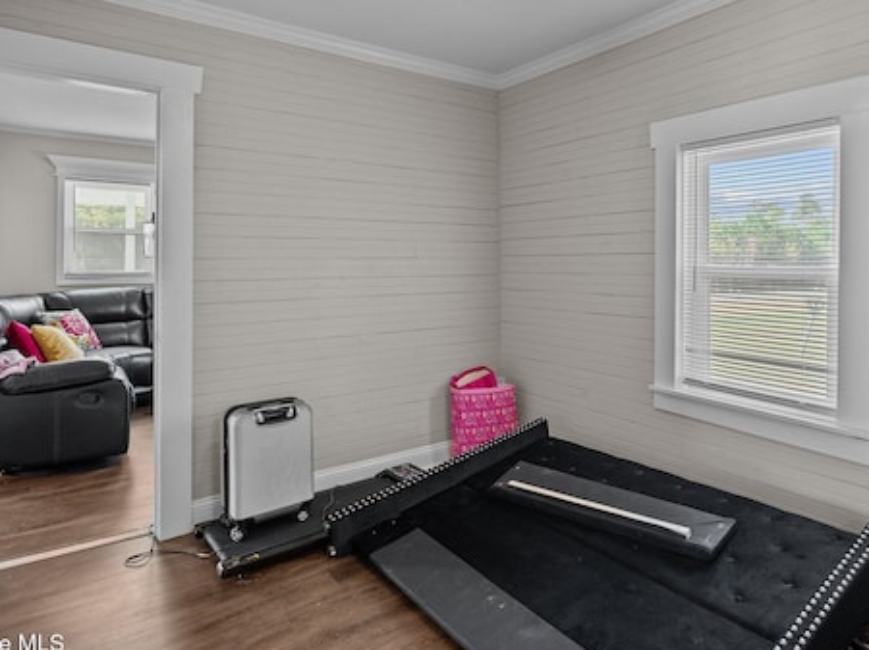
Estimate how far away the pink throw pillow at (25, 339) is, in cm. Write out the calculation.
Edge pixels: (15, 320), (37, 361)
Real span ≈ 33.8 cm
Span in the image = √((37 - 15)² + (361 - 320)²) = 47 px
Focal length ≈ 610 px
Depth = focal length × real span / span in the image = 610 × 33.8 / 47 = 438.7 cm
